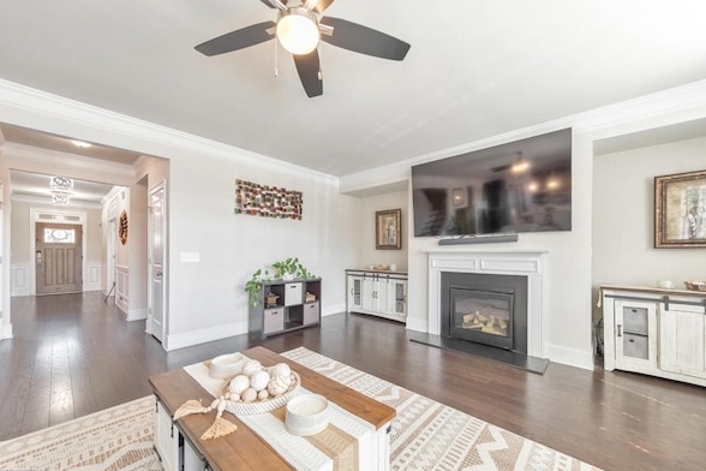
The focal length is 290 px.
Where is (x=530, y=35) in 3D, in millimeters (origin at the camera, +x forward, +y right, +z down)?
(1883, 1160, -1309)

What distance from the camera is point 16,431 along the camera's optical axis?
1844mm

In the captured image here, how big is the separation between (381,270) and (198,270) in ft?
9.36

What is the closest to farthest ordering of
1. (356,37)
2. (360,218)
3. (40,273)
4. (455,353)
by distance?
(356,37)
(455,353)
(360,218)
(40,273)

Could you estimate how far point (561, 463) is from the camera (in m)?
1.59

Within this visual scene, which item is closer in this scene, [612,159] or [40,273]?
[612,159]

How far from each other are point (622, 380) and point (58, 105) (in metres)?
5.83

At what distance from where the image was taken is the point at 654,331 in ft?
8.60

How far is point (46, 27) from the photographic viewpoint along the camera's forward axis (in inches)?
71.5

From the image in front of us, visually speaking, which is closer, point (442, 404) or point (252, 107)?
point (442, 404)

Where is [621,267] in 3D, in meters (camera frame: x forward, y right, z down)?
(3.21, 3.03, 0.36)

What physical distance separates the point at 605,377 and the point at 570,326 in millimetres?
513

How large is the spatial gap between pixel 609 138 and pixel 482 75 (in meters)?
1.67

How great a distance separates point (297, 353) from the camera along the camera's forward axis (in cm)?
326

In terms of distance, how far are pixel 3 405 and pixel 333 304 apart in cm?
389

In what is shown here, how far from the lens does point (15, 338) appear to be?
12.3ft

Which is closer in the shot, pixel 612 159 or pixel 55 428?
pixel 55 428

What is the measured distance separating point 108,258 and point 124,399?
6608 mm

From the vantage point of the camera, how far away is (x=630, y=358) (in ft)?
8.90

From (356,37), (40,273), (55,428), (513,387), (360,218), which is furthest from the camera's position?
(40,273)

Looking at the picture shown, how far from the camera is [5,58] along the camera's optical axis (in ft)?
6.94

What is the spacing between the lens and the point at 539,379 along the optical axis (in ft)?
8.66

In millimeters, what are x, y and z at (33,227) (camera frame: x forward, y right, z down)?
(7436, -8301, -199)
